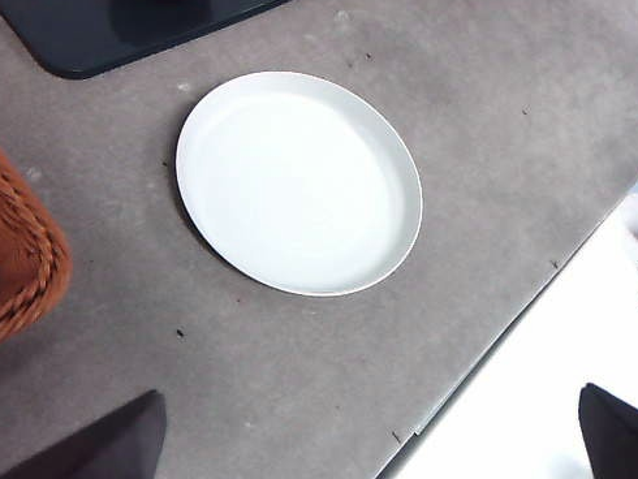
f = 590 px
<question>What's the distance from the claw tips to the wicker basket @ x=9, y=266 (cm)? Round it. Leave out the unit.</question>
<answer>28</answer>
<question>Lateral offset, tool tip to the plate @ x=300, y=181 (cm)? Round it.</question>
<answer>left 6</answer>
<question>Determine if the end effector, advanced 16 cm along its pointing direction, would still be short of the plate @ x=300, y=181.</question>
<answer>Yep.</answer>
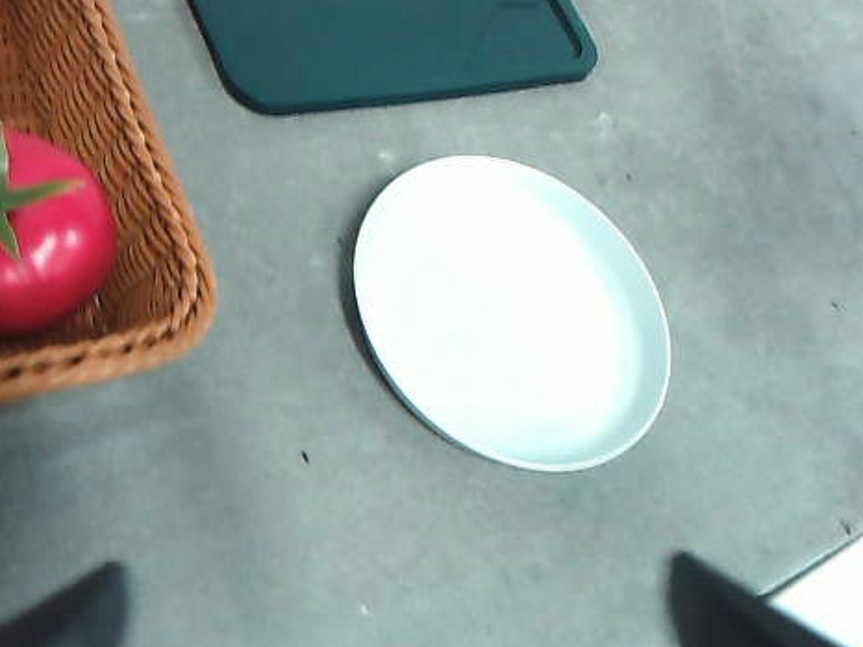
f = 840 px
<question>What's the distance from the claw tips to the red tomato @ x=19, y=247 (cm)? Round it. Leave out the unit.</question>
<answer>23</answer>
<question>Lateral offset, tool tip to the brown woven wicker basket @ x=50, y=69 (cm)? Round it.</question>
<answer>left 16</answer>
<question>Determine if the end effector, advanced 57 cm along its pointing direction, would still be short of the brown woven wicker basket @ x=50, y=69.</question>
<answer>Nope.</answer>
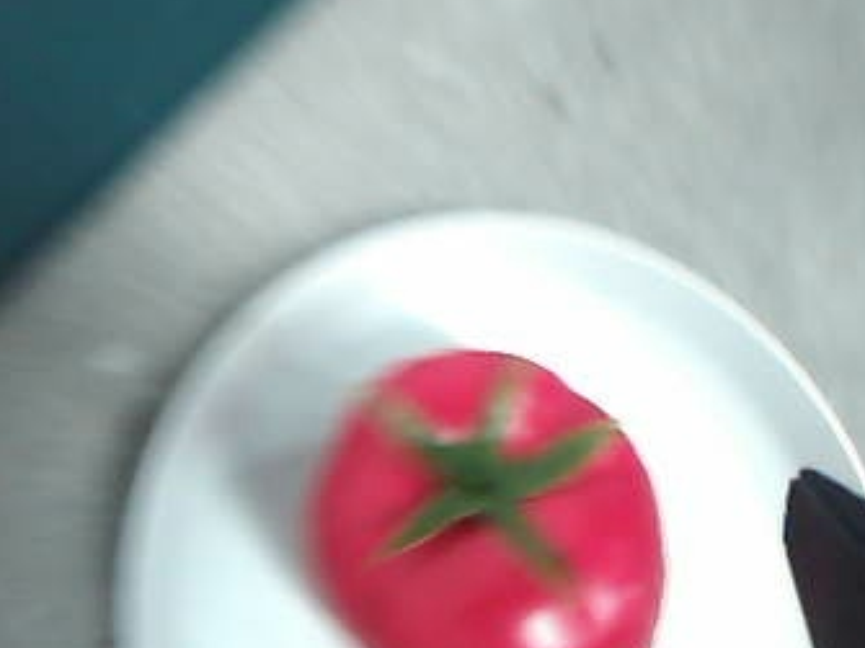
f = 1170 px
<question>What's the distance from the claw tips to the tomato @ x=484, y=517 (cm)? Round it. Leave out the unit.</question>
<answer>12</answer>
